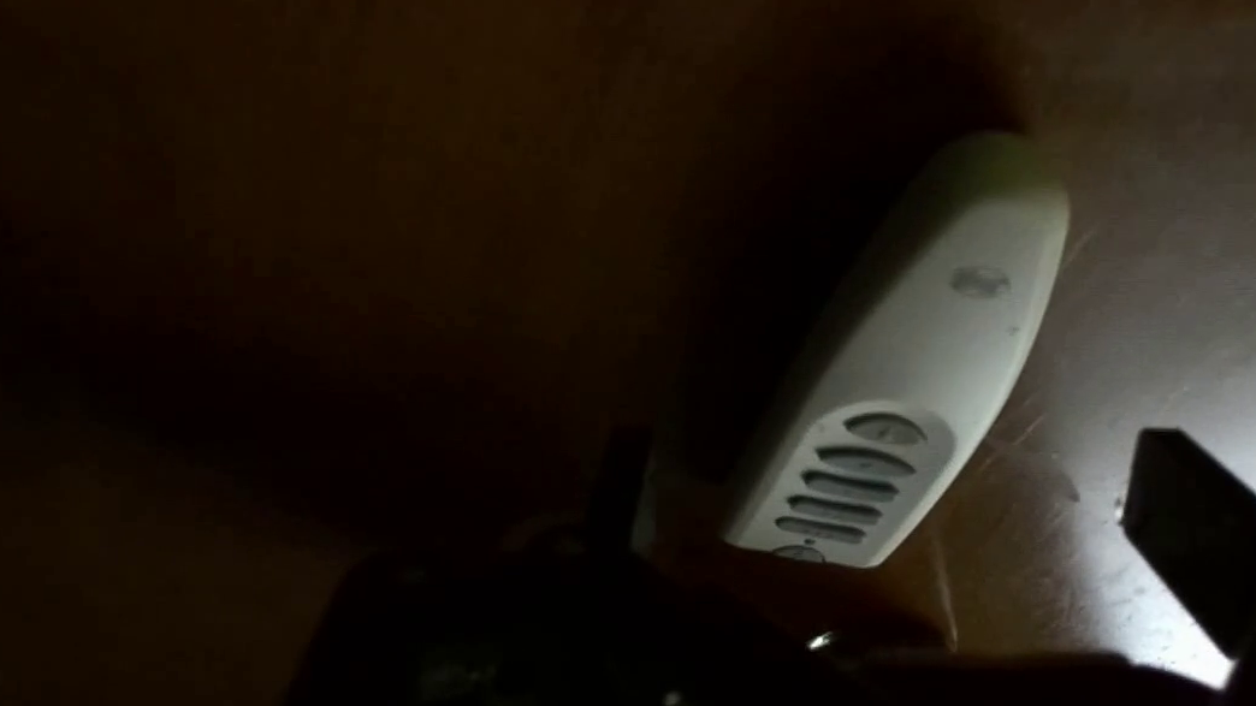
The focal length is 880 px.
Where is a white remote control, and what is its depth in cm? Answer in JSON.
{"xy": [914, 353], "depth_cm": 20.3}
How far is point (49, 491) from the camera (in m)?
0.275
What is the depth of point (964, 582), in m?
0.309
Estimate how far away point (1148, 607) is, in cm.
31.8
